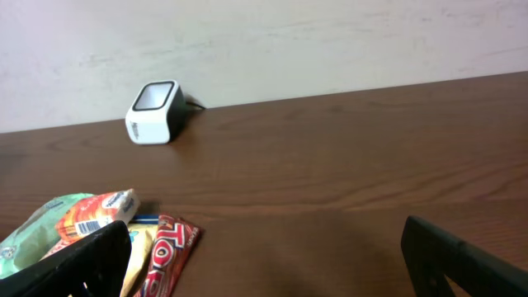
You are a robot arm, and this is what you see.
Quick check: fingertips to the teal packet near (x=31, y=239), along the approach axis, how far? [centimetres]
15.1 cm
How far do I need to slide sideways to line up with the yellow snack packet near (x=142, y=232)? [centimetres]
13.1 cm left
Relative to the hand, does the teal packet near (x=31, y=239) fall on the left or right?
left
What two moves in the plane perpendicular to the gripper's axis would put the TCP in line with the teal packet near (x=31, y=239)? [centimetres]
25.5 cm left / 14.4 cm down
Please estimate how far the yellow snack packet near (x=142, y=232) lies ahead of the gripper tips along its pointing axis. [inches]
6.0 in
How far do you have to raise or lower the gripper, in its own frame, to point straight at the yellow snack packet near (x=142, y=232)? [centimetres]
13.4 cm down
